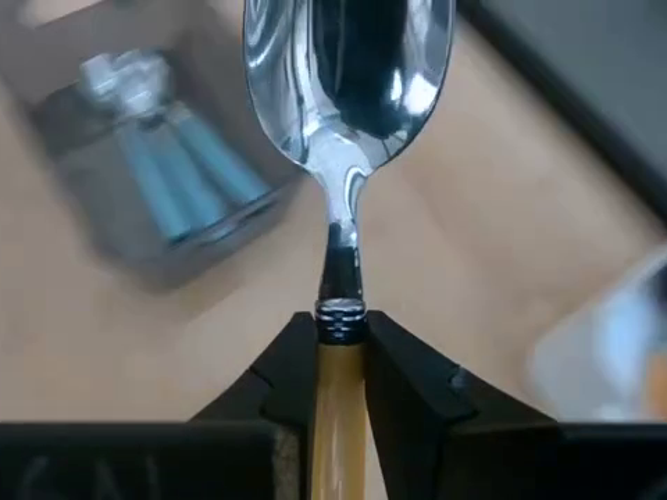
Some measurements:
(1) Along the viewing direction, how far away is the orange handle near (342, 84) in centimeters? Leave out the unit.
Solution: 11.1
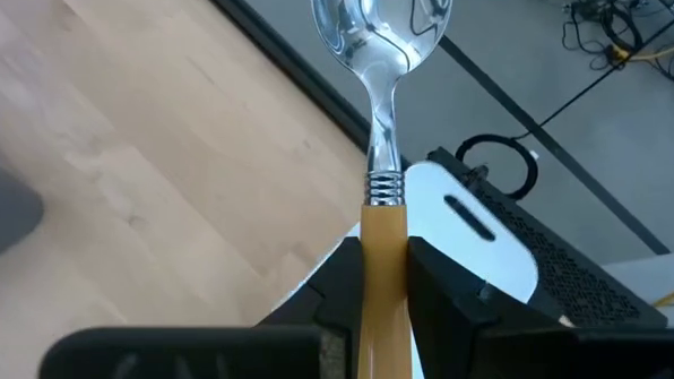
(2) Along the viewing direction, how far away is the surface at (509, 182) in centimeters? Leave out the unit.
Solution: 138.9
